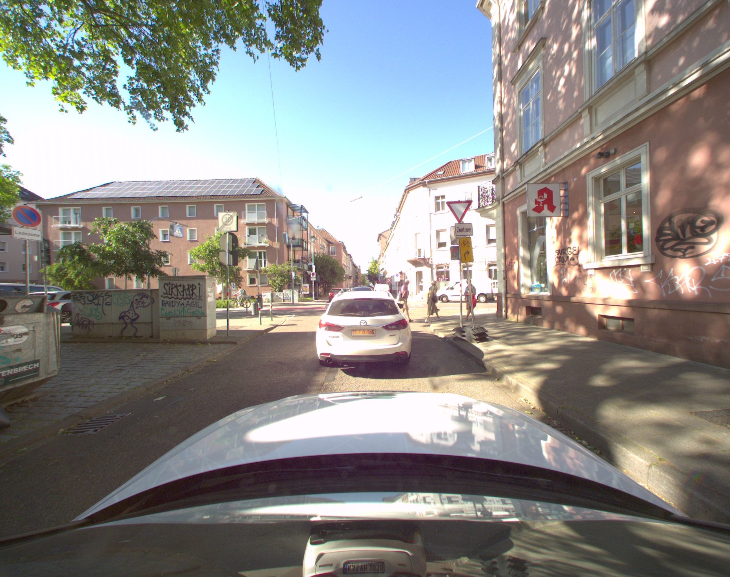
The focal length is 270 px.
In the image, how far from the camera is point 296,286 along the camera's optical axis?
33726mm

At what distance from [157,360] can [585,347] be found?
348 inches

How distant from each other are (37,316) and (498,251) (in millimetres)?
11574

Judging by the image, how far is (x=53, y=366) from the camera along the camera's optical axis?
162 inches

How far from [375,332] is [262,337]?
555cm

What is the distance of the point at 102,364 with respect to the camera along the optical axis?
18.7 feet

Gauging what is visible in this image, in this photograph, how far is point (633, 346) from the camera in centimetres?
505

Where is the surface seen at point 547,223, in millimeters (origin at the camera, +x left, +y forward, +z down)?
(-4870, 7521, -1721)

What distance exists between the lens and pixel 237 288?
2903 centimetres

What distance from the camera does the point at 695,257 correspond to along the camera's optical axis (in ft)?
13.6

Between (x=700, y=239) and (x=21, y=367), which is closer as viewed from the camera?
(x=21, y=367)

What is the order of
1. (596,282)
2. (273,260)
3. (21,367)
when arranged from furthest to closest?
1. (273,260)
2. (596,282)
3. (21,367)

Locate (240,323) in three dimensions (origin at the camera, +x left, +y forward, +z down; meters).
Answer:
(5.42, 11.38, 1.52)

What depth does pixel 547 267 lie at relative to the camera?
24.8 feet

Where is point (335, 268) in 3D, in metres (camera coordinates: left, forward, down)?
(5.38, 42.79, -2.78)

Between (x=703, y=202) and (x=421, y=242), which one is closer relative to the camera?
(x=703, y=202)

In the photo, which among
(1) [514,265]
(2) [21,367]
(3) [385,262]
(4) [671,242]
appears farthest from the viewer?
(3) [385,262]

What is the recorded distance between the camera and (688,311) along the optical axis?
13.8 feet

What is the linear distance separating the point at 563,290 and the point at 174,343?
34.9ft

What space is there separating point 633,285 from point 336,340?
18.4 ft

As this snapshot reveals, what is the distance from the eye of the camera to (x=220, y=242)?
24136 millimetres

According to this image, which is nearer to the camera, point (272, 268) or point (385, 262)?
point (272, 268)

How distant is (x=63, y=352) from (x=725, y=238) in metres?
9.90
